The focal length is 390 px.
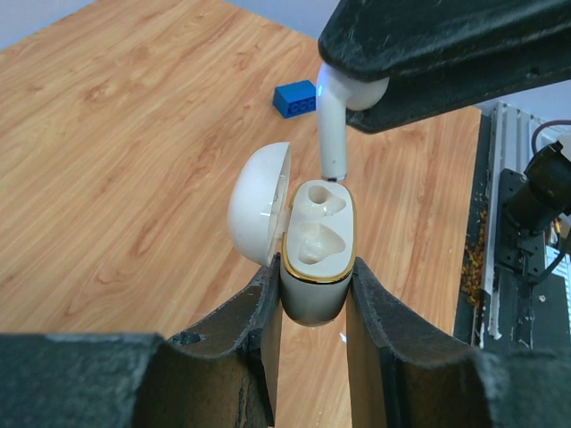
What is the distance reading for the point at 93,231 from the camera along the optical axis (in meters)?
0.435

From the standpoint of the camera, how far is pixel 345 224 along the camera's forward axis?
4.76 inches

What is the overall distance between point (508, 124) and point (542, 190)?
285mm

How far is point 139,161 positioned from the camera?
0.502 metres

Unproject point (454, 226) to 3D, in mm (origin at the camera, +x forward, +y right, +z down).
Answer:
(526, 240, 17)

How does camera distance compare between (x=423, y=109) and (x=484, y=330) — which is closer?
(x=423, y=109)

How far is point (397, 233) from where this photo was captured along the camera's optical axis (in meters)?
0.503

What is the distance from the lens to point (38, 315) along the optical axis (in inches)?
14.79

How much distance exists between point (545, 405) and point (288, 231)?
0.091 metres

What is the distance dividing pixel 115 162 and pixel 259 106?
0.742 ft

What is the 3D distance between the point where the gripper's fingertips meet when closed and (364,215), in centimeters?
37.5

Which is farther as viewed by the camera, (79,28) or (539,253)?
(79,28)

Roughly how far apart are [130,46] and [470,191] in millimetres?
582

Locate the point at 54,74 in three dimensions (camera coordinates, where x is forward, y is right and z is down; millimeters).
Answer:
(569, -322, -196)

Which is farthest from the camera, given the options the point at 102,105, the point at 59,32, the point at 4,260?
the point at 59,32

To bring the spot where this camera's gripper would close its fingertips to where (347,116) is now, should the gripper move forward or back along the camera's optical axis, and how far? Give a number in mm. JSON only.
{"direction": "back", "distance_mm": 55}

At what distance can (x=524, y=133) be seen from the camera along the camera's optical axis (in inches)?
27.38

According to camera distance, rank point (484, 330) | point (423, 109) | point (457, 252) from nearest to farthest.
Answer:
1. point (423, 109)
2. point (484, 330)
3. point (457, 252)

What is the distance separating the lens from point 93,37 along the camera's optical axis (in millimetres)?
631

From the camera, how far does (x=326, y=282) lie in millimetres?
106

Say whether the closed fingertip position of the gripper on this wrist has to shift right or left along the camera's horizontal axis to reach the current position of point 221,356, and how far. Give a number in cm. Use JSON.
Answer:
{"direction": "left", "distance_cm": 2.1}

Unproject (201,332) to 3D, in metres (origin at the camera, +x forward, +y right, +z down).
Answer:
(0.080, -0.017, 0.024)

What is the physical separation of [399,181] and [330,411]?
0.333m

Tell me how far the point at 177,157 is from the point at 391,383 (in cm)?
49.2

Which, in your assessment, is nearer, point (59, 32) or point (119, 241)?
point (119, 241)

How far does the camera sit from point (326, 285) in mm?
107

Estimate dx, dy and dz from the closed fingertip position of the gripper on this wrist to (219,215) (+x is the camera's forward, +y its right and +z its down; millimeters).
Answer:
(325, -90, -17)
